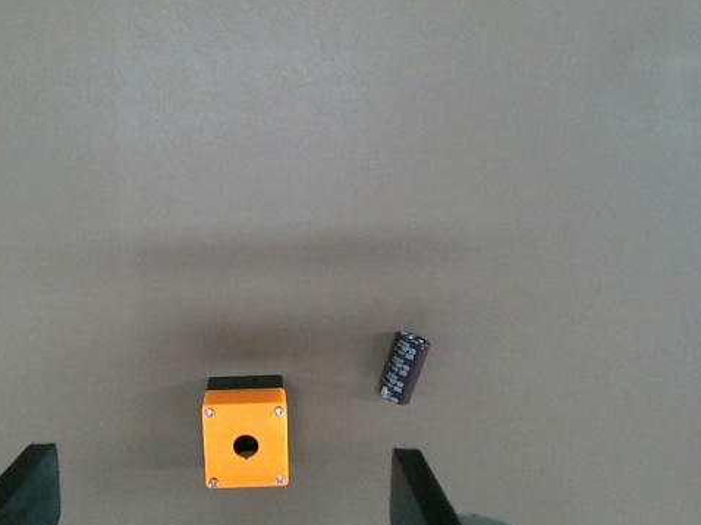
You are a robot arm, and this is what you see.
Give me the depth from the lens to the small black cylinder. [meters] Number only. 0.512
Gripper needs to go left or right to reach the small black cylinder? right
